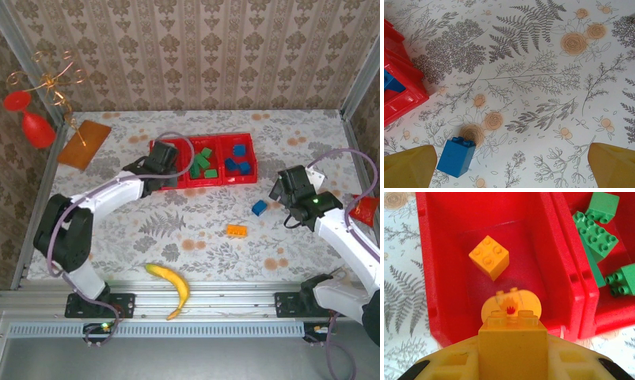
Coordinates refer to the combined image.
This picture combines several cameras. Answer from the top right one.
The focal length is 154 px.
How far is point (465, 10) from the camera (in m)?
0.283
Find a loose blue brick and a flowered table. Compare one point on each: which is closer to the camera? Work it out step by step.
Loose blue brick: pixel (457, 156), depth ≈ 19.5 cm
Flowered table: pixel (540, 59), depth ≈ 24.4 cm
Depths: 19.5 < 24.4
Closer: loose blue brick
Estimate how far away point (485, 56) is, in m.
0.257
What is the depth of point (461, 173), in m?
0.197
